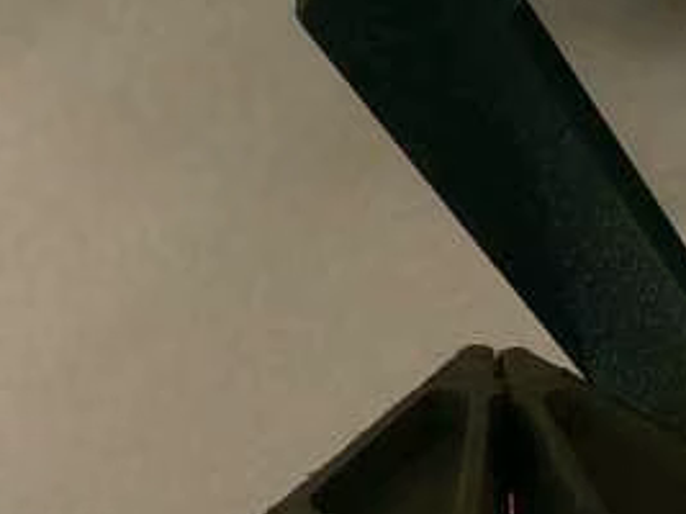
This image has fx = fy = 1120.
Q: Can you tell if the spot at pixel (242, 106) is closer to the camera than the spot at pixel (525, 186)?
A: no
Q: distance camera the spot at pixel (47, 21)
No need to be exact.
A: 19 centimeters
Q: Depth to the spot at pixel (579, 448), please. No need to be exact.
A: 10 centimeters
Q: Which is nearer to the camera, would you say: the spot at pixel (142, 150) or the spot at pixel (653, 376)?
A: the spot at pixel (653, 376)
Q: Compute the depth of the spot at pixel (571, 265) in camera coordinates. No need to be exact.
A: 11 centimeters
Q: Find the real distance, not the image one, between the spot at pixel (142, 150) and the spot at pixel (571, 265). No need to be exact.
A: 11 centimeters
